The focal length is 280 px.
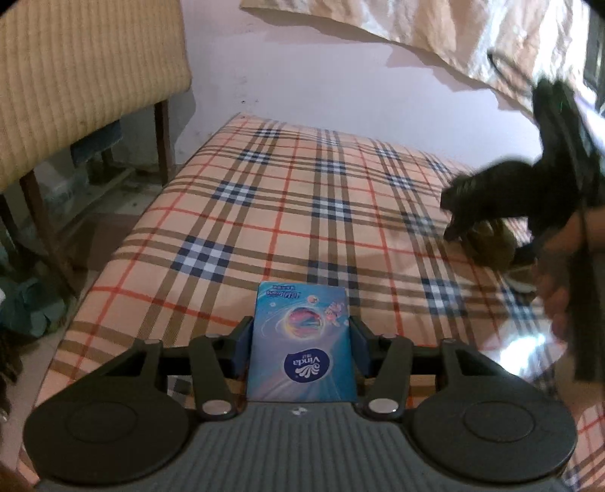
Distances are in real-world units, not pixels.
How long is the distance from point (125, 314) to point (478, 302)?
0.932 feet

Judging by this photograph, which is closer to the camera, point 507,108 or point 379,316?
point 379,316

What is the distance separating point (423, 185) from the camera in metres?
0.38

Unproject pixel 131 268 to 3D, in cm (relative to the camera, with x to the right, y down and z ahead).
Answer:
(-13.0, 0.7, 18.5)

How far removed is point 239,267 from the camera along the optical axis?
21.2cm

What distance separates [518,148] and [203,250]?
3.859ft

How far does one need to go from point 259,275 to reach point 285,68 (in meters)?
0.84

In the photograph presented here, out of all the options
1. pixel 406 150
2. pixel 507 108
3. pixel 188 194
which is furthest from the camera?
pixel 507 108

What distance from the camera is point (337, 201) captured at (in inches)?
11.95

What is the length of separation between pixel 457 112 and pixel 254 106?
2.323ft

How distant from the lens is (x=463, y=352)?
82mm

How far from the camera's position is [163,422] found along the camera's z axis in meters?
0.05

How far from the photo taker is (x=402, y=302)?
21.4 centimetres

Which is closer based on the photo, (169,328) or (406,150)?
(169,328)

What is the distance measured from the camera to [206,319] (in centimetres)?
17.3

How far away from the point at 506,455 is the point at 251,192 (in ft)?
0.97

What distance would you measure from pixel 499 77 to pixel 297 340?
1081mm

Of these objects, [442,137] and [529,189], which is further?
[442,137]

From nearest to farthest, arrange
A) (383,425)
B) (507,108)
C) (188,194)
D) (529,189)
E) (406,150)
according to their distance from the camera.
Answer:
(383,425), (529,189), (188,194), (406,150), (507,108)

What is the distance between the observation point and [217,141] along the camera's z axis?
0.38m

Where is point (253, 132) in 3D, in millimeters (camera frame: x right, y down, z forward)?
(-82, -207, 426)

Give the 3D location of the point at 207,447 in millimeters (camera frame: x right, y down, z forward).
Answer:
(-20, 39, 47)

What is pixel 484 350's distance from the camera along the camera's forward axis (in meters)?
0.18
